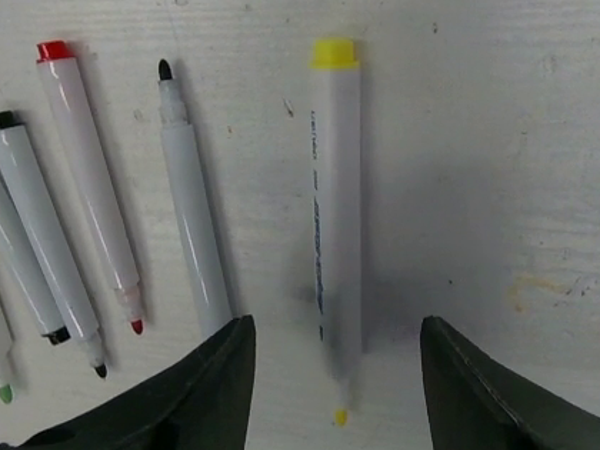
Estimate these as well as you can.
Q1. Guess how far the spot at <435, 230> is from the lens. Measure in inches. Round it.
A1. about 6 in

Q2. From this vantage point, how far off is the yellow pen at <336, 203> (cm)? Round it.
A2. about 15 cm

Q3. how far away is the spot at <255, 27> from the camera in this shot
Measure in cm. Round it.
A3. about 14 cm

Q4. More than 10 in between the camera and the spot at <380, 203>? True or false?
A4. false

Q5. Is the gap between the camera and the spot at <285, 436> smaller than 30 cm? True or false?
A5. true

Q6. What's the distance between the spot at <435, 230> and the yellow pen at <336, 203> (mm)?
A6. about 28 mm

